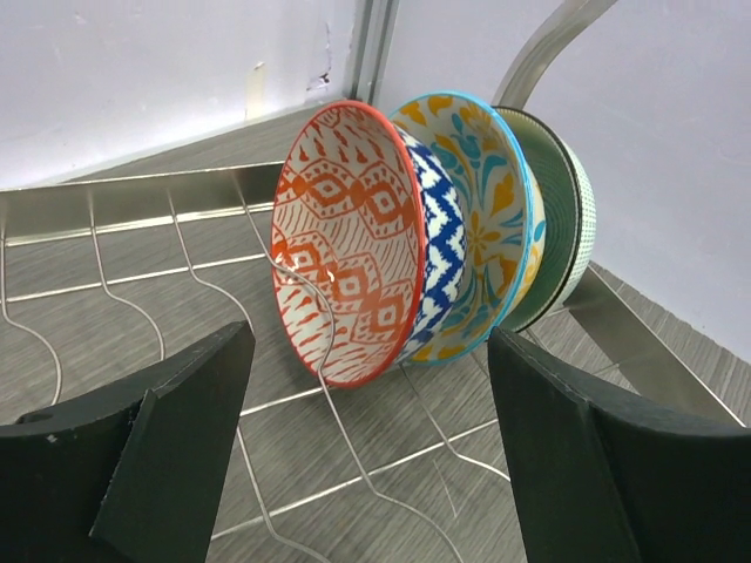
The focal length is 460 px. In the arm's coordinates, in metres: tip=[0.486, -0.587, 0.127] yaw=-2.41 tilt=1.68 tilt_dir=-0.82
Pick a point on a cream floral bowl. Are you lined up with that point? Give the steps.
Cream floral bowl: at (462, 129)
Spot straight below the gripper: (327, 469)
Gap right in the image ≈ 0.036 m
Gap up in the image ≈ 0.103 m
Image right, in the arm's axes = (cos(yaw), sin(yaw)) = (cos(-2.41), sin(-2.41)) = (-0.744, -0.668)
Image up, in the arm's axes = (-sin(yaw), cos(yaw)) = (0.668, -0.744)
Move = gap right × image right + gap up × image up = 0.036 × (-0.744, -0.668) + 0.103 × (0.668, -0.744) = (0.042, -0.101) m
Target = tip + move = (0.486, -0.587) + (0.042, -0.101) = (0.528, -0.688) m
Distance to move = √(0.042² + (-0.101)²) = 0.109 m
Lined up (within 0.02 m)? 0.109 ≥ 0.02, so no
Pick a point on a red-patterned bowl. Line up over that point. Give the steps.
Red-patterned bowl: at (347, 223)
Spot straight below the gripper: (327, 469)
Gap right in the image ≈ -0.007 m (measured in the arm's xy plane; from this camera angle, the point appears right of the landing spot)
Gap up in the image ≈ 0.099 m
Image right, in the arm's axes = (cos(yaw), sin(yaw)) = (cos(-2.41), sin(-2.41)) = (-0.744, -0.668)
Image up, in the arm's axes = (-sin(yaw), cos(yaw)) = (0.668, -0.744)
Move = gap right × image right + gap up × image up = -0.007 × (-0.744, -0.668) + 0.099 × (0.668, -0.744) = (0.071, -0.069) m
Target = tip + move = (0.486, -0.587) + (0.071, -0.069) = (0.557, -0.656) m
Distance to move = √(0.071² + (-0.069)²) = 0.099 m
Lined up to begin with (within 0.02 m)? 0.099 ≥ 0.02, so no
